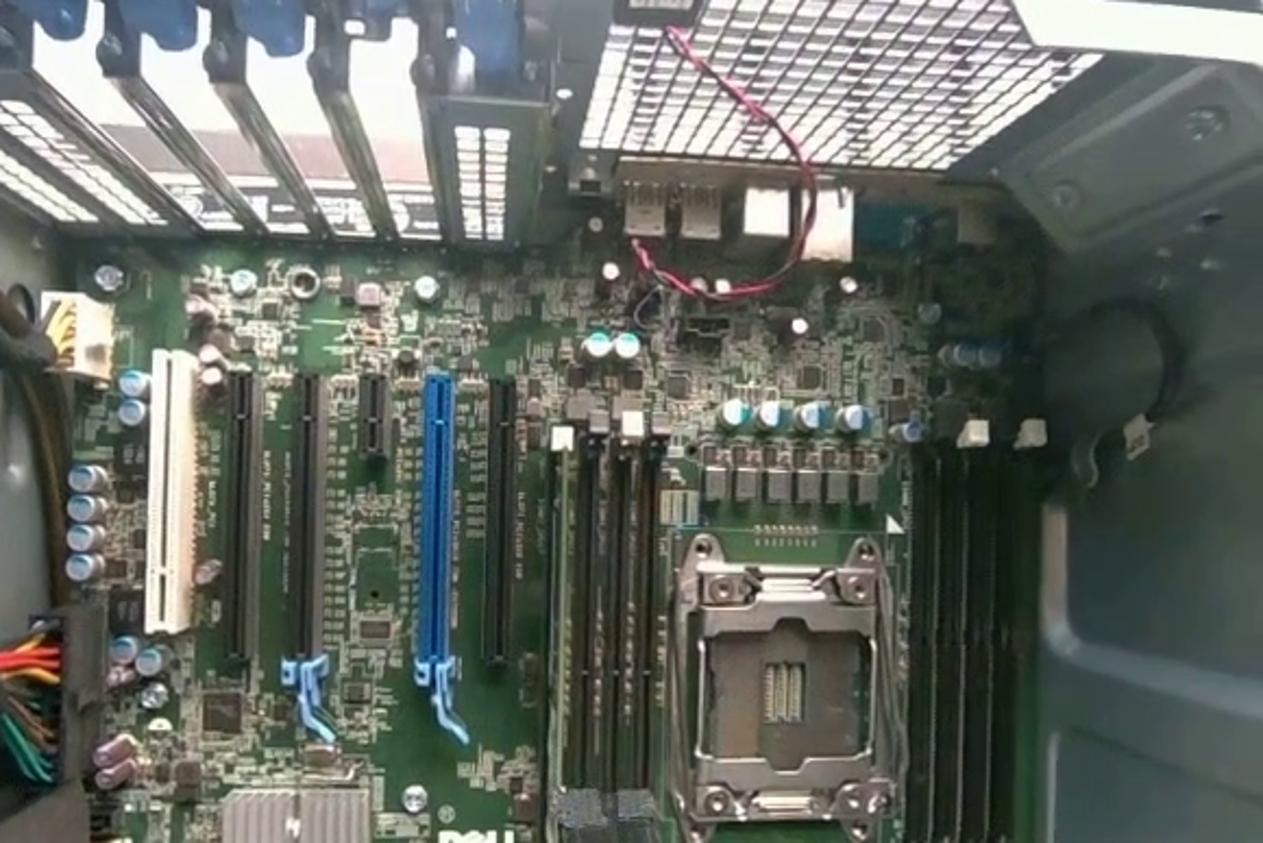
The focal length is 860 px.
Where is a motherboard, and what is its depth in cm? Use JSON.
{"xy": [458, 545], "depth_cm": 28.1}
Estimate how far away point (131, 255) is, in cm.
27.2
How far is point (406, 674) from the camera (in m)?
0.278
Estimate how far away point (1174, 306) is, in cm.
24.1
